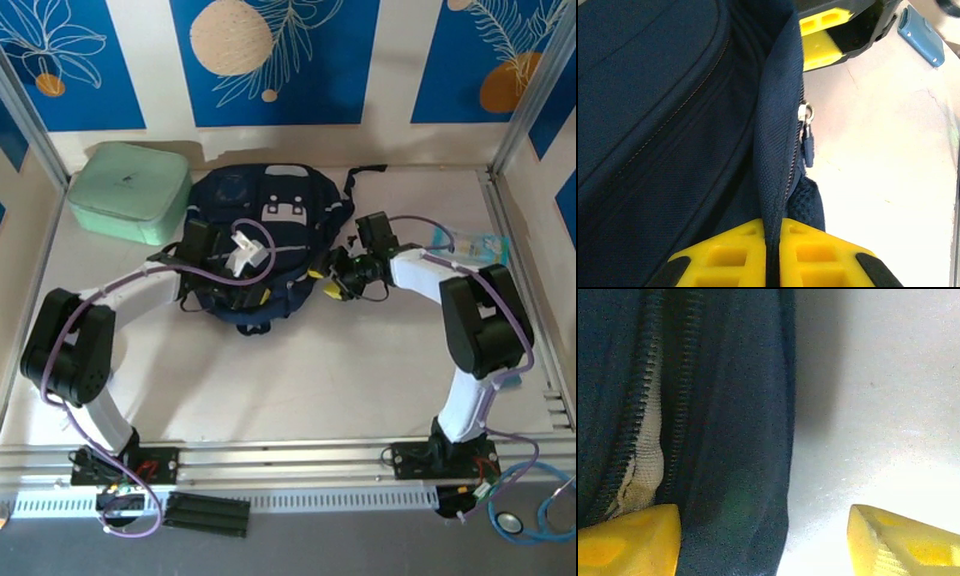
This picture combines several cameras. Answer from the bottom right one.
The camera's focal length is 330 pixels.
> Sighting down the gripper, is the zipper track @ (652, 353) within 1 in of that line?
Nope.
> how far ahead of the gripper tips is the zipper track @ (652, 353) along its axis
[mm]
5 mm.
